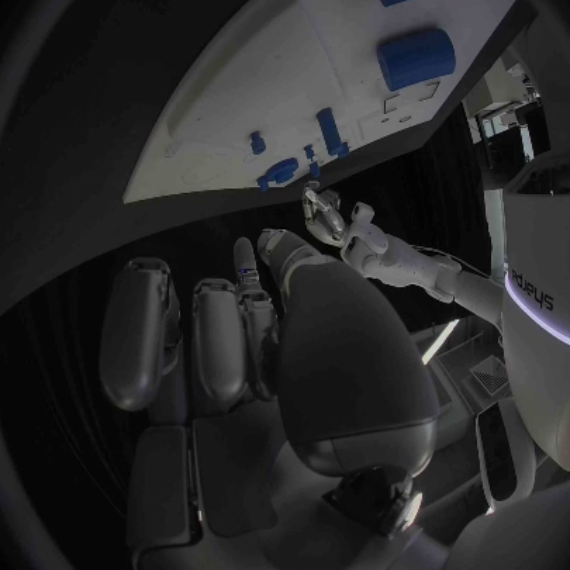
pixel 308,71 vs pixel 247,117 farther: pixel 247,117
pixel 209,162 vs pixel 325,110 farther: pixel 209,162
pixel 390,173 depth from viewpoint: 102cm
pixel 259,138 camera range: 15cm
point-to-point distance pixel 390,173–pixel 209,162: 122cm
